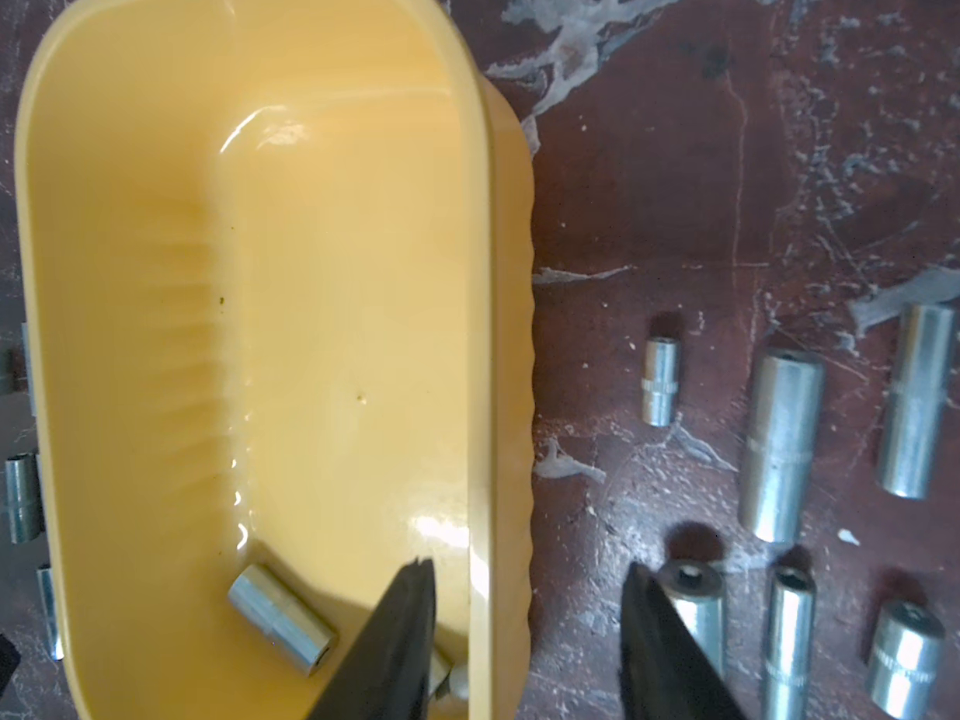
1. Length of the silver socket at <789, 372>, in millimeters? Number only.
50
